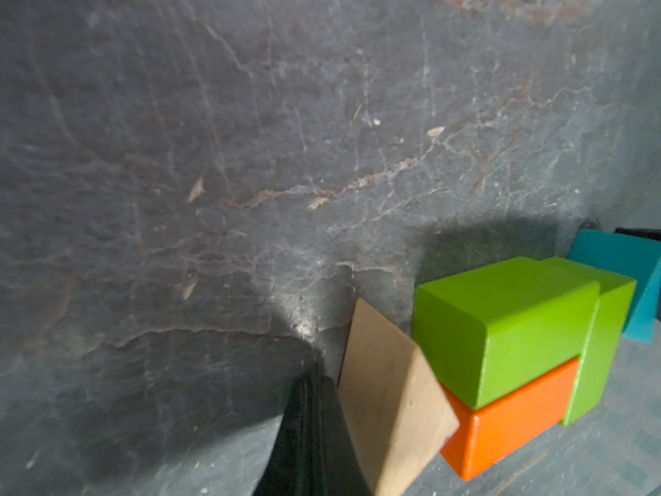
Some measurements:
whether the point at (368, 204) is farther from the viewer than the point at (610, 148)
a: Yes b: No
b: No

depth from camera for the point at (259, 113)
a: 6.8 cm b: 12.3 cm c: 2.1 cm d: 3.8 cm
a: 6.8 cm

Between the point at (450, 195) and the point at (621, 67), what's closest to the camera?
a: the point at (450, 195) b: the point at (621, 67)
a: the point at (450, 195)

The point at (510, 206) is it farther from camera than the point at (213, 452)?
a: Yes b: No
a: Yes

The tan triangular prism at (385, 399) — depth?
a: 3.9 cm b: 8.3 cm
b: 8.3 cm

